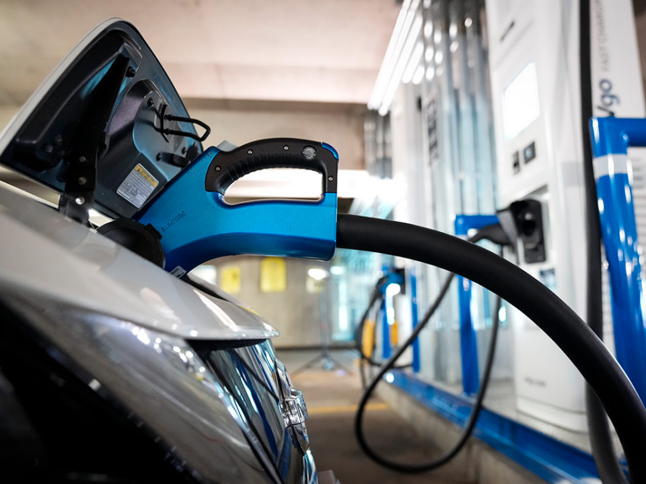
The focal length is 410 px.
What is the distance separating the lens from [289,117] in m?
5.39

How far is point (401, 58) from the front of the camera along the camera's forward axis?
11.4 feet

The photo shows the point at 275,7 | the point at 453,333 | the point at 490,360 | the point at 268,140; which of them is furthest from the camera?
the point at 275,7

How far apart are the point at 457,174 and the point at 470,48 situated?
36.6 inches

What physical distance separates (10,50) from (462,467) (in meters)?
5.32

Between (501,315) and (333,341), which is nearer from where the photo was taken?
(501,315)

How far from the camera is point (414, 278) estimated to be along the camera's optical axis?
3086mm

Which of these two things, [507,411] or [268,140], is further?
[507,411]

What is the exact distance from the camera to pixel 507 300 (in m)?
0.44

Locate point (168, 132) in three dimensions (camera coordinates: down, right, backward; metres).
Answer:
(-0.17, -0.24, -0.64)

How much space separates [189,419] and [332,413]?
2648 millimetres

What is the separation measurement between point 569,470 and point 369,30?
3916mm

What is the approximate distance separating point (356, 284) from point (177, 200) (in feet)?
30.7

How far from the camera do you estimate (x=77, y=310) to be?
10.0 inches

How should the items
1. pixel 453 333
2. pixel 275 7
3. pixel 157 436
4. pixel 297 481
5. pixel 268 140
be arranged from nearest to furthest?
pixel 157 436, pixel 297 481, pixel 268 140, pixel 453 333, pixel 275 7

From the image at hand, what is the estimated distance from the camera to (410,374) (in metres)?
2.88

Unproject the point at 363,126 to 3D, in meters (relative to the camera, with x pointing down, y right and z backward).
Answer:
(-1.60, 0.56, -5.65)

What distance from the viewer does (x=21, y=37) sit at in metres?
4.02

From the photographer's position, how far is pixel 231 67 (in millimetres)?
4504

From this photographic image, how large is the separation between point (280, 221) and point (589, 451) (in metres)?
1.01

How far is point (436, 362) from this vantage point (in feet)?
8.82

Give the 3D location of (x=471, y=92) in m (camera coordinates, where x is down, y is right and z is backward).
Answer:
(-1.09, 1.08, -2.96)

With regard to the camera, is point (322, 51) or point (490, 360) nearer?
point (490, 360)
